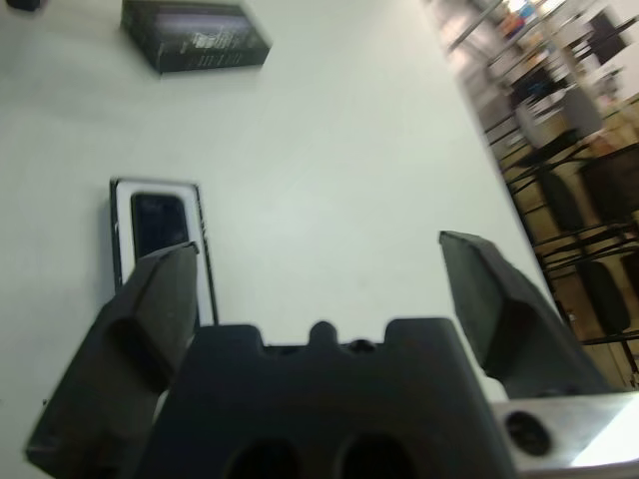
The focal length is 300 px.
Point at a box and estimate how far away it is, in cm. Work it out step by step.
Pixel: (181, 35)
Edges: (130, 36), (262, 36)
Apparent size = 262 - 130 = 132 px
Real size: about 11.1 cm
Depth = focal length * real size / apparent size = 300 * 11.1 / 132 = 25.2 cm
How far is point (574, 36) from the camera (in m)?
2.487
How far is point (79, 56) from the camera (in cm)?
20.8
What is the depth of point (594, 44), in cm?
242.9
